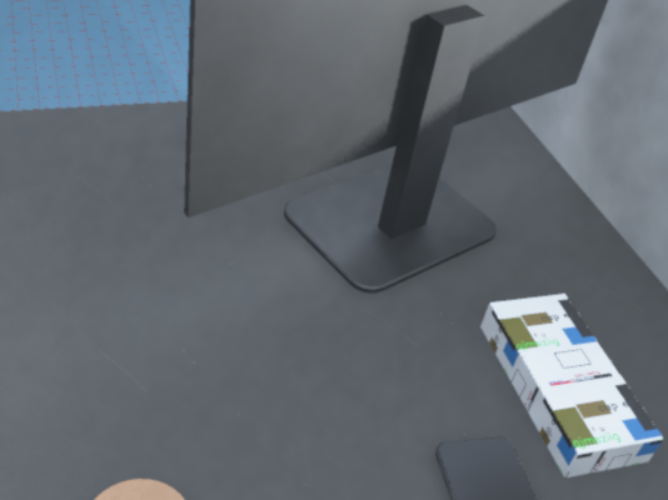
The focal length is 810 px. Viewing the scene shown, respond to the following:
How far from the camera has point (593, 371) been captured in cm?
78.9

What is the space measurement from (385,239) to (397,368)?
182 mm

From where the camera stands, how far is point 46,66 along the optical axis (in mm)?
2365

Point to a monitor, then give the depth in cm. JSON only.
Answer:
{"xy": [388, 25], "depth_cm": 74.8}

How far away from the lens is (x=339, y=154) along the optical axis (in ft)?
2.696

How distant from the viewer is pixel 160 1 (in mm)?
2772

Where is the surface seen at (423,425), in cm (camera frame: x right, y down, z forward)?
(8.3, 16.3, 76.0)

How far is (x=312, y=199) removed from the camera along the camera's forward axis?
970mm

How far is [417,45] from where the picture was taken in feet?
2.597

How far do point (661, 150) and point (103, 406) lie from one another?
0.671 meters

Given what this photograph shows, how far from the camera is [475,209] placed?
1.001 metres

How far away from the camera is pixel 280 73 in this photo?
699mm

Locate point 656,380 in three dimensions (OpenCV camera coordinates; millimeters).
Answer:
(330, 134, 845)

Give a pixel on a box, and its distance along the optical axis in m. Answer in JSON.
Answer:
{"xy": [569, 385], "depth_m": 0.772}

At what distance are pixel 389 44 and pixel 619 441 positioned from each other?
0.419 m
